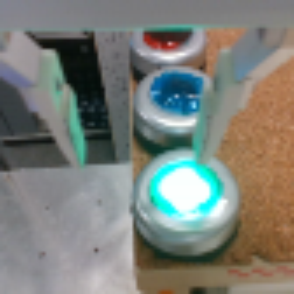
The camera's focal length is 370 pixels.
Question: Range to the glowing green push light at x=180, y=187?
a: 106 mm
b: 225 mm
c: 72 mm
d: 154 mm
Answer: b

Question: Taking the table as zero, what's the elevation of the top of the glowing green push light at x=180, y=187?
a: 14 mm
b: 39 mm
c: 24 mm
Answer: b

